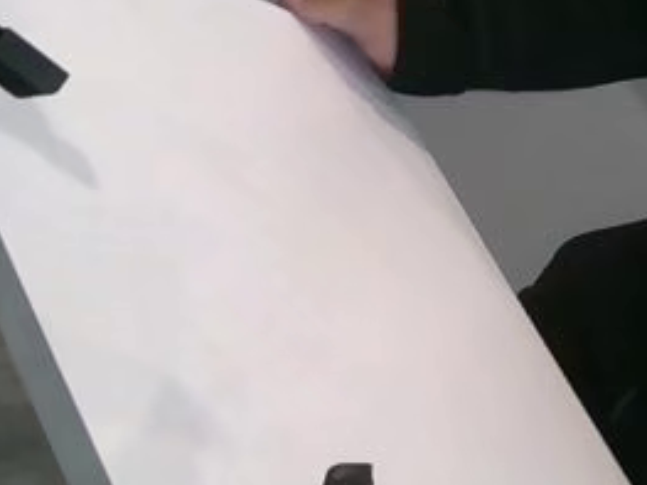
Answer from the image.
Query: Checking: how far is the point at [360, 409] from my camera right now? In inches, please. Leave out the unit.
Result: 16.6
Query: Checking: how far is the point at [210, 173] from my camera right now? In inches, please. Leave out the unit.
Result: 17.7
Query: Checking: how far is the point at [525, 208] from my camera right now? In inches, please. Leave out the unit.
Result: 56.3
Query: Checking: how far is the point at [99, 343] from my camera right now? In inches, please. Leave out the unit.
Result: 12.9
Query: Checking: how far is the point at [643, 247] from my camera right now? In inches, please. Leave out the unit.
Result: 31.7
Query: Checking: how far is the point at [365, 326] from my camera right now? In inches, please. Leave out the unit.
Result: 18.5
